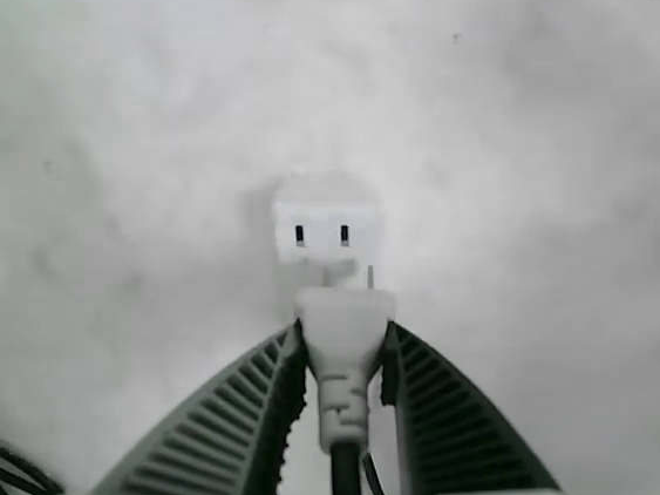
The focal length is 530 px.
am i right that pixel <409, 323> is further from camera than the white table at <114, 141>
Yes.
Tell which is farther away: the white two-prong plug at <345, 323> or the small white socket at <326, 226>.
The small white socket.
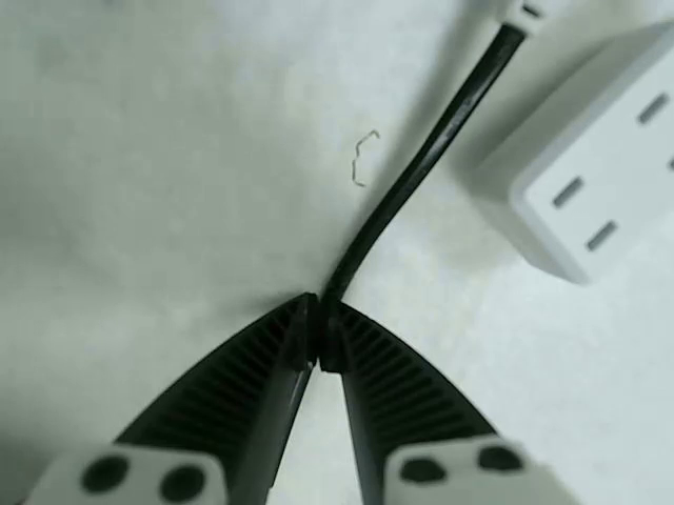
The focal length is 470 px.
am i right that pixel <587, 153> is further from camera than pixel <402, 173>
No.
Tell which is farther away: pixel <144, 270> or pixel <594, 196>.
Pixel <144, 270>.
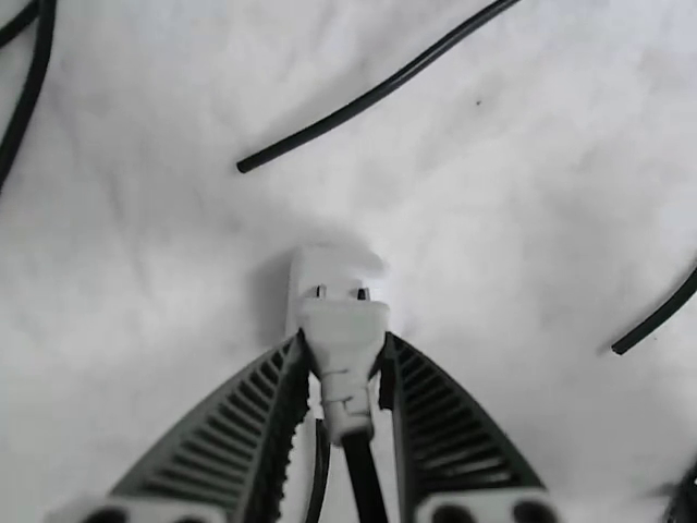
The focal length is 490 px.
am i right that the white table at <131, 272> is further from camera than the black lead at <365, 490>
Yes.
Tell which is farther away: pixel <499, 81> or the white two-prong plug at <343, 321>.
Pixel <499, 81>.
